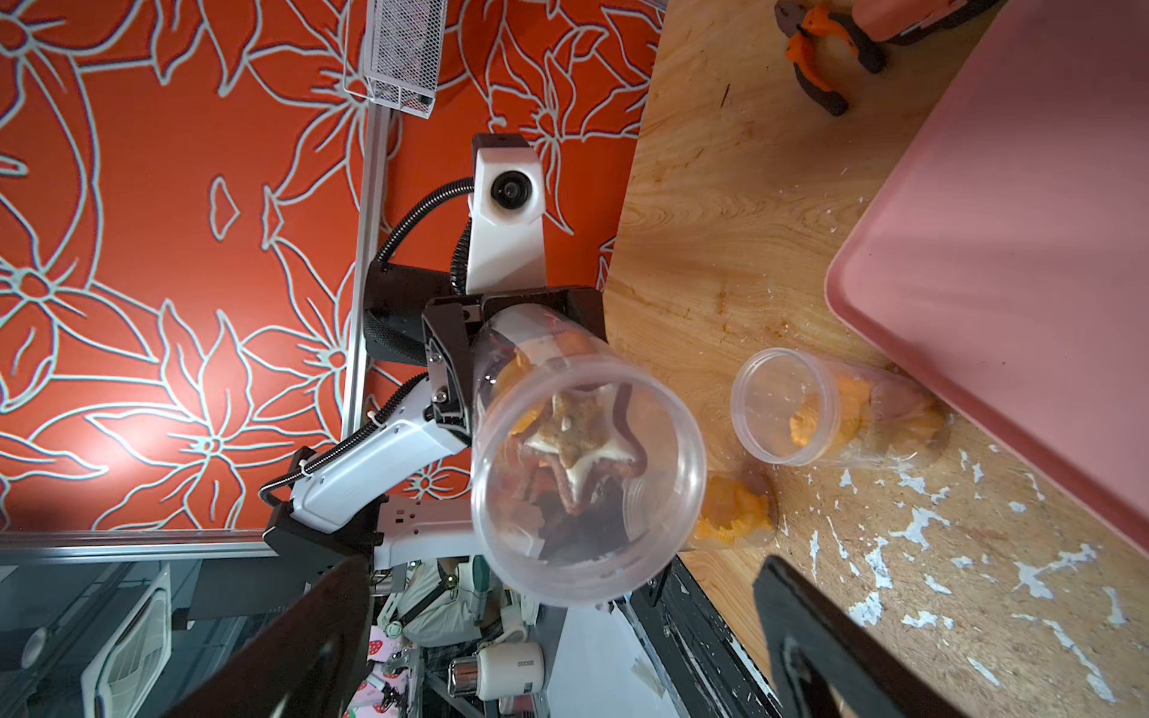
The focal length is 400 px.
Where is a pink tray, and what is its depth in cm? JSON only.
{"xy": [991, 265], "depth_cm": 24.3}
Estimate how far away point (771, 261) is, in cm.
40.3
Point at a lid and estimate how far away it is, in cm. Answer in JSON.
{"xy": [768, 382], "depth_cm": 26.3}
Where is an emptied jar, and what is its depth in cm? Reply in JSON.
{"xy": [839, 425], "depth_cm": 21.7}
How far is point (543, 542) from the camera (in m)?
0.099
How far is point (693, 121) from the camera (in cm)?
55.8
